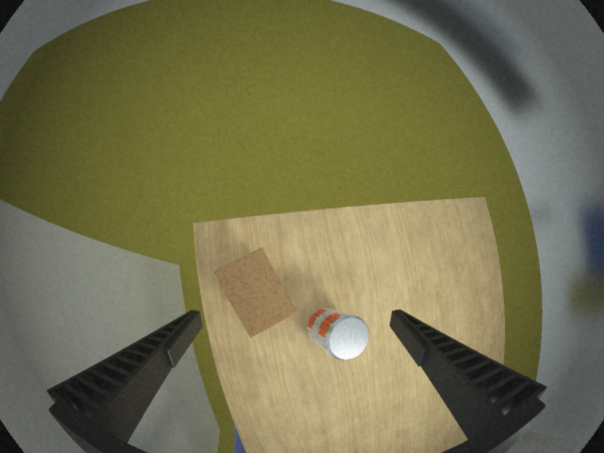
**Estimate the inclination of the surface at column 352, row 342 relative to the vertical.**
90°

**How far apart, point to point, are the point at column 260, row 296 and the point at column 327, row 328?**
12.5 centimetres

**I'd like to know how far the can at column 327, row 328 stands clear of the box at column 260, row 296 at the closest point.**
6.8 centimetres

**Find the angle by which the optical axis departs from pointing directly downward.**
20°

